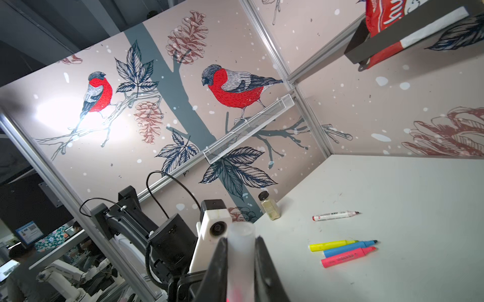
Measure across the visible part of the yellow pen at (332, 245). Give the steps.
True span: about 11.3 cm
Edges: (309, 248), (356, 242)
Span in the image = sqrt((356 - 309)^2 + (248 - 242)^2) = 47 px
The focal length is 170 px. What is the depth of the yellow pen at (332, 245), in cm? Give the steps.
Distance = focal length * true span / span in the image = 170 * 11.3 / 47 = 40.9 cm
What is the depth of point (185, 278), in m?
0.198
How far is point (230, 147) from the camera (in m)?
0.696
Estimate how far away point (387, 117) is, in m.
0.578
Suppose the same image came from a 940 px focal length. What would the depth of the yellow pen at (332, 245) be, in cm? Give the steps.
Distance = focal length * true span / span in the image = 940 * 11.3 / 47 = 226.0 cm
